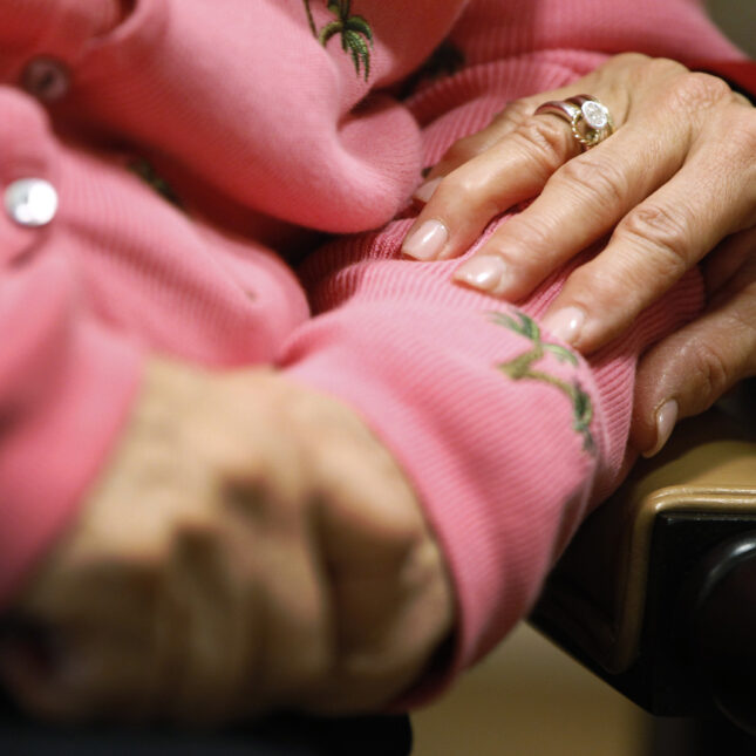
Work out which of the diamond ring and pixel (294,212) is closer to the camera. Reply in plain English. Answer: That would be pixel (294,212).
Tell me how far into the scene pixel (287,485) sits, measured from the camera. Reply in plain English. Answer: It's 0.25 meters away.
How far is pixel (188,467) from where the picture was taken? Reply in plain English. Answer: Looks like 0.25 meters.
